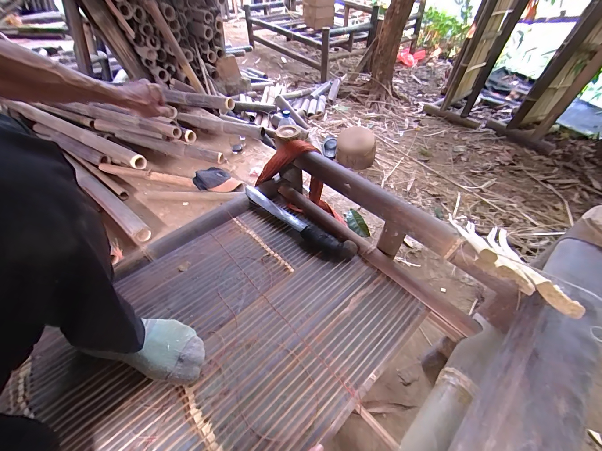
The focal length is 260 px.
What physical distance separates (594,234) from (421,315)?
0.964 feet

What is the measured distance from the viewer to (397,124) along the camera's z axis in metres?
2.182

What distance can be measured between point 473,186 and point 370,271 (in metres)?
1.443

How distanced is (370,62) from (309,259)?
243.3cm

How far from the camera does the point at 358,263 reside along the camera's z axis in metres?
0.613

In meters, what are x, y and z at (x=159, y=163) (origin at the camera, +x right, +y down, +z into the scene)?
(-0.778, -0.340, 1.435)

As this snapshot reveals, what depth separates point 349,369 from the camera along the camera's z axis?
17.79 inches

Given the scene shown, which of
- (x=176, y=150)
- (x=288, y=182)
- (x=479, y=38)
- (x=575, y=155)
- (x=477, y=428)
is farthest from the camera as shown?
(x=479, y=38)

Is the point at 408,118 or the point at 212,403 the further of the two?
the point at 408,118

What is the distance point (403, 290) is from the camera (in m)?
0.564

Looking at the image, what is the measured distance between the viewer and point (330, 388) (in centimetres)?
43.1

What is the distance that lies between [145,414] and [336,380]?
309 mm

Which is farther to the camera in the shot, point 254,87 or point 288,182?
point 254,87

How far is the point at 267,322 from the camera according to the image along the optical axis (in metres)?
0.511

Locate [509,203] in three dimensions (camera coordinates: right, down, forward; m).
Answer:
(1.225, -0.128, 1.526)

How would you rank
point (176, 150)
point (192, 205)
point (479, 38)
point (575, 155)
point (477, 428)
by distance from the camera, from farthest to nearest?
1. point (479, 38)
2. point (575, 155)
3. point (176, 150)
4. point (192, 205)
5. point (477, 428)

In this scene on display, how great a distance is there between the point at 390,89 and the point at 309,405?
257.1 centimetres

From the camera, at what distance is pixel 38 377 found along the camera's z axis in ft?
1.459

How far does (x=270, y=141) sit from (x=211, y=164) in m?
0.424

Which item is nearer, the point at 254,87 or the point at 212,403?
the point at 212,403

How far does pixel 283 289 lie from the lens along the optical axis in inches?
22.16

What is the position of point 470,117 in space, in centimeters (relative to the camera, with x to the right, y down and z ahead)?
(144.7, -92.5, 222.4)

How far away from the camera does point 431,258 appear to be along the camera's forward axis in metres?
1.017
